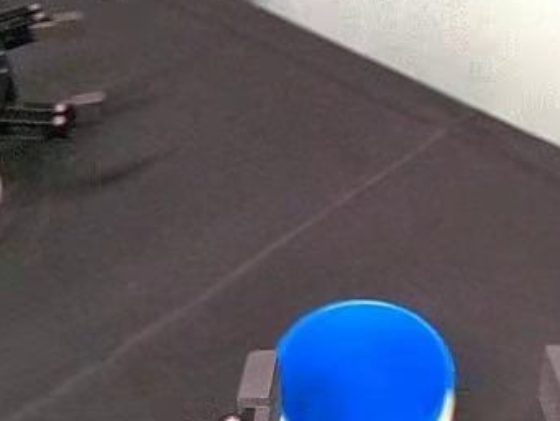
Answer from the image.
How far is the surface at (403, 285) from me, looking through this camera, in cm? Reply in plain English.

The surface at (403, 285) sits about 39.1 cm away.

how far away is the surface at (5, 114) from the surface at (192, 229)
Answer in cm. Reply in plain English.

Roughly 13.4 cm.

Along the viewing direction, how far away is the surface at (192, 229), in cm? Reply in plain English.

Roughly 45.3 cm.

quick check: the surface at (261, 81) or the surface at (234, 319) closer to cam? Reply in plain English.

The surface at (234, 319) is closer to the camera.

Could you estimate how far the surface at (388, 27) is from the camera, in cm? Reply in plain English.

96.1 cm from the camera.

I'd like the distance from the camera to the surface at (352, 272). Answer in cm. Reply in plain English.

It's roughly 40.5 cm from the lens.

